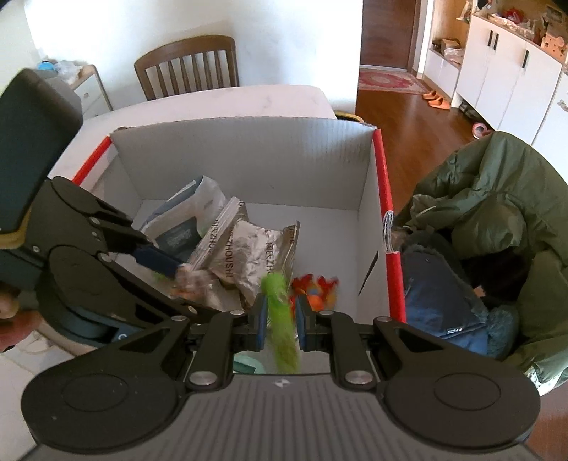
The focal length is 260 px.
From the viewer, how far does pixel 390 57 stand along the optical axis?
7.098ft

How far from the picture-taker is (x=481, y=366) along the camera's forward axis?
49 millimetres

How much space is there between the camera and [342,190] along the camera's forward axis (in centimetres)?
26.0

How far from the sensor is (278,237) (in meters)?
0.219

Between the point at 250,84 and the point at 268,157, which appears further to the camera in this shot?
the point at 250,84

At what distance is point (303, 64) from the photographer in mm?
1023

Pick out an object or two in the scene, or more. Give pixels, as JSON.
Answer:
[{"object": "blurred green feathery toy", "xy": [280, 319]}]

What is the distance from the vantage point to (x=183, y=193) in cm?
22.5

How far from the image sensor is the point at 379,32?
194.1 centimetres

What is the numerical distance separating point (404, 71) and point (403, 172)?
70.16 inches

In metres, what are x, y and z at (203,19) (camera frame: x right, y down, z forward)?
(-0.333, -0.930, 0.811)

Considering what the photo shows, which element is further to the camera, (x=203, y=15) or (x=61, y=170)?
(x=203, y=15)

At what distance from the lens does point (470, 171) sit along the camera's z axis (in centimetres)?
45.4

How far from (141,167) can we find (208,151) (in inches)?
3.68

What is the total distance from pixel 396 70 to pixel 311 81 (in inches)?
75.20

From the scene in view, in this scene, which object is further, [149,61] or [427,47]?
[427,47]

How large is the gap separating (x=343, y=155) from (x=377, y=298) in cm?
13.3

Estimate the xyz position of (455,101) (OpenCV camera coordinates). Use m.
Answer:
(1.545, -1.207, 1.762)
